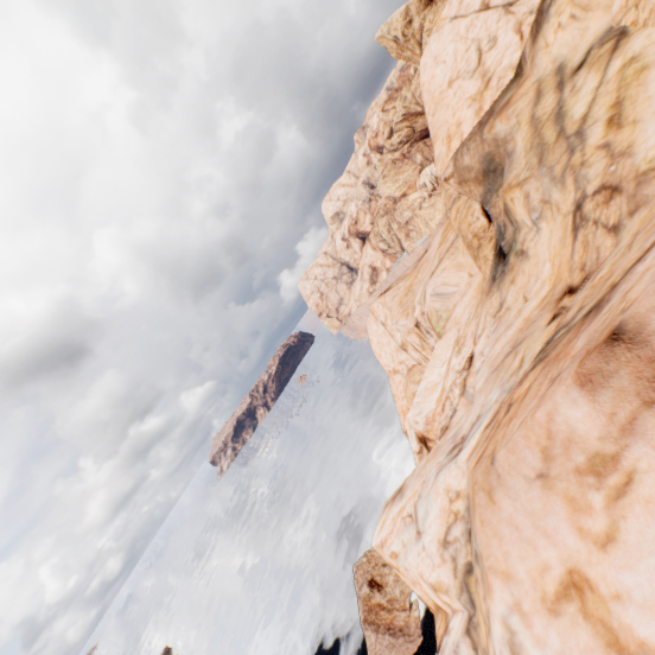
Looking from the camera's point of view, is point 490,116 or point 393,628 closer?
point 490,116

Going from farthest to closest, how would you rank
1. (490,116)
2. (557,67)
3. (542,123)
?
(490,116) → (557,67) → (542,123)

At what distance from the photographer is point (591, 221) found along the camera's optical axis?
8.29 metres

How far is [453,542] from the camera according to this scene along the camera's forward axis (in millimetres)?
7461

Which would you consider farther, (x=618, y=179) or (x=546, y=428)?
(x=618, y=179)

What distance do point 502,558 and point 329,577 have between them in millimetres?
57359

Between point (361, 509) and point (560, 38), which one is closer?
point (560, 38)

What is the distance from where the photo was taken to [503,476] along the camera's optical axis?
407cm

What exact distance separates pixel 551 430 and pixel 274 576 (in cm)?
7796

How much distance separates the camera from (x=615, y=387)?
10.7ft

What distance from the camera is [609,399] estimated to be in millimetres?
3270

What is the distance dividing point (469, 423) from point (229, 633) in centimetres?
8371

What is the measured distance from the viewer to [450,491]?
7.90 metres

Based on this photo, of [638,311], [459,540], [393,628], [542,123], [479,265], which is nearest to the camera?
[638,311]

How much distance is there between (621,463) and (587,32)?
1331cm

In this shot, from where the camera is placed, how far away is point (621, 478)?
2.97 meters

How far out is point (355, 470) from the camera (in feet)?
214

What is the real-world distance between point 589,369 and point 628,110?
8149mm

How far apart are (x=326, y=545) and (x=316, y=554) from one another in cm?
297

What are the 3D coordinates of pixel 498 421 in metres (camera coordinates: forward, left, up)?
(5.48, -2.46, -1.37)

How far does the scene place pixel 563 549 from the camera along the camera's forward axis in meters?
3.26

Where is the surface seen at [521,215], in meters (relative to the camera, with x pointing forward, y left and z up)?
(11.96, -5.91, 3.38)

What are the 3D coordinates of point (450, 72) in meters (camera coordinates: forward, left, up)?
(23.31, -7.20, 14.88)
